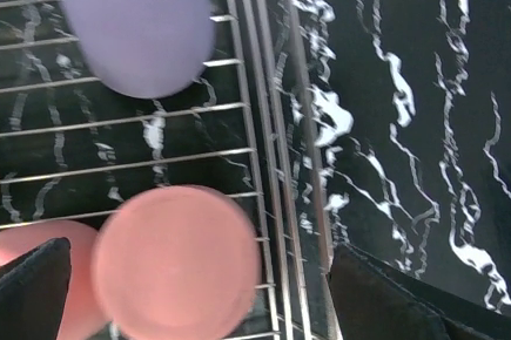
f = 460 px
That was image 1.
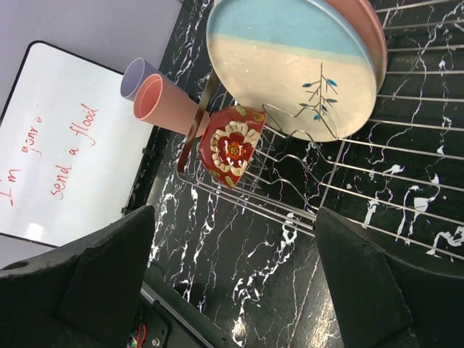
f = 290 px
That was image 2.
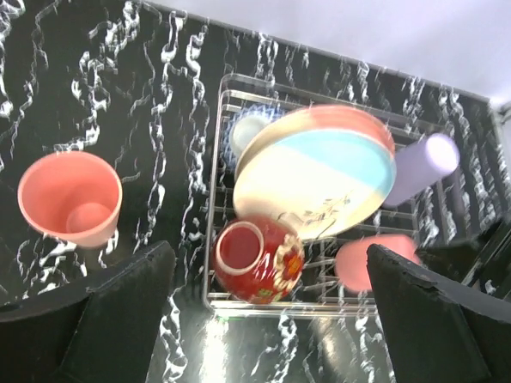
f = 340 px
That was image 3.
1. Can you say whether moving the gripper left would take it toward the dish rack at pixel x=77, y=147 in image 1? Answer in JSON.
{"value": true}
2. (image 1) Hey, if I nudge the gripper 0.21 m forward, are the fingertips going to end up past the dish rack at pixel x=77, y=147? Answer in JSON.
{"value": true}
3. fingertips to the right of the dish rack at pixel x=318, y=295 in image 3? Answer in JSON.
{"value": false}
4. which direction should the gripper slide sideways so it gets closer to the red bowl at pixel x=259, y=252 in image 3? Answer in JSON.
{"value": "left"}
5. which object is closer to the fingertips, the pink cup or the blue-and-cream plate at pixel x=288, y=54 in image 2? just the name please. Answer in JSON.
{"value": "blue-and-cream plate"}
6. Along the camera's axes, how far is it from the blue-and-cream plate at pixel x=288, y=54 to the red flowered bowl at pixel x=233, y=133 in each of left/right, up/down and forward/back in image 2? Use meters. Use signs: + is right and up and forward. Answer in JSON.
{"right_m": -0.058, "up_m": -0.075, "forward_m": 0.047}
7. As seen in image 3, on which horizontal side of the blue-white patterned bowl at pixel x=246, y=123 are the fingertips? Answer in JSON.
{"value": "right"}
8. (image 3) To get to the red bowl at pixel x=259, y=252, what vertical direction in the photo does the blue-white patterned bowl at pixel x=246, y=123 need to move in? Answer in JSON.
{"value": "down"}
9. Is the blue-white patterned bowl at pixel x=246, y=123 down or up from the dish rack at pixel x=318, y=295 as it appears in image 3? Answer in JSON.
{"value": "up"}
